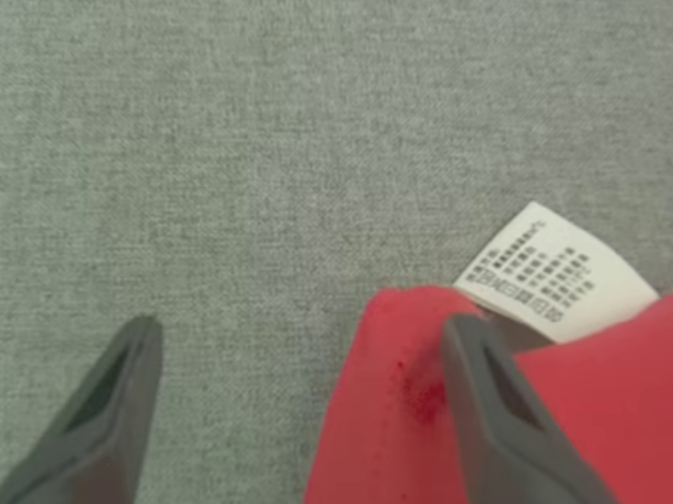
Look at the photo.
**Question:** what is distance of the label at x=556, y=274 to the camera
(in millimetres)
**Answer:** 138

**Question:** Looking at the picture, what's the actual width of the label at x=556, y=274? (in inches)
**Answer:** 1.2

